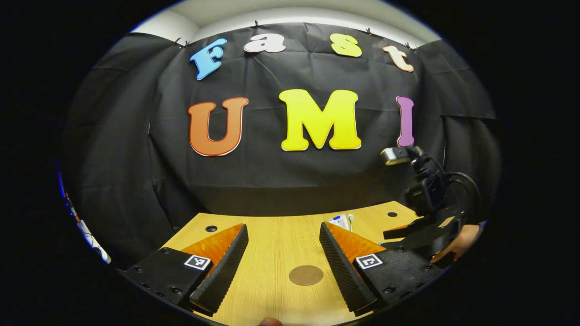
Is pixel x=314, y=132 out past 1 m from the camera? No.
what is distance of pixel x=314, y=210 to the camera Roughly 0.660 m from the viewpoint.
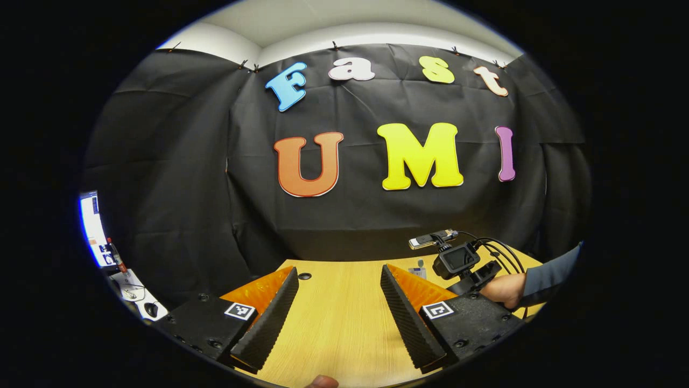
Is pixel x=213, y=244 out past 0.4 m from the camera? Yes.
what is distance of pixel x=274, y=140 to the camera Roughly 0.691 m from the viewpoint.
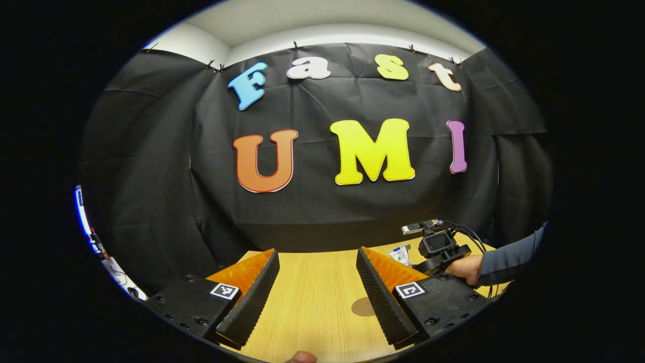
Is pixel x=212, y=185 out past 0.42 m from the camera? Yes.
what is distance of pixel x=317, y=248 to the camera Roughly 0.678 m from the viewpoint.
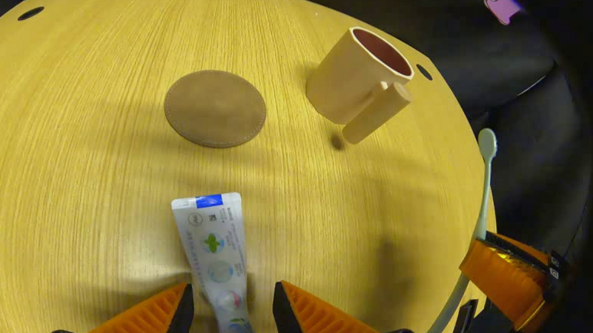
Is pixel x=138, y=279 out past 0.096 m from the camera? Yes.
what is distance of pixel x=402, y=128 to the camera Roughly 0.308 m from the viewpoint.
